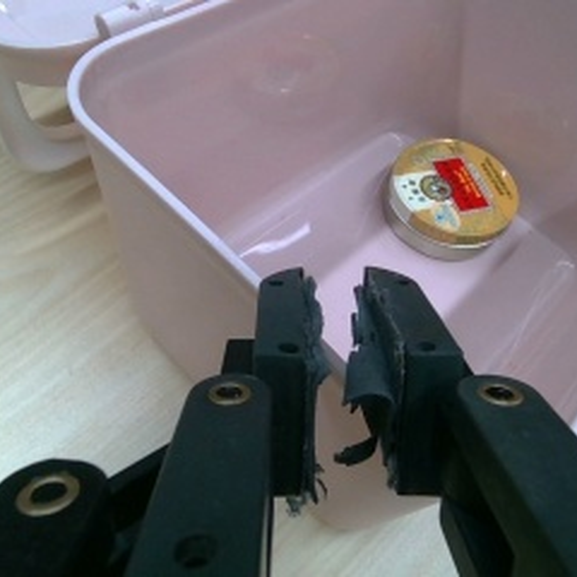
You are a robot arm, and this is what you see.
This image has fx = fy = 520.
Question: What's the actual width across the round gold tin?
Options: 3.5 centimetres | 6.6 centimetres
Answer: 6.6 centimetres

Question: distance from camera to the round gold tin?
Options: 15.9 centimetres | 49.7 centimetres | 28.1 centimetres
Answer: 28.1 centimetres

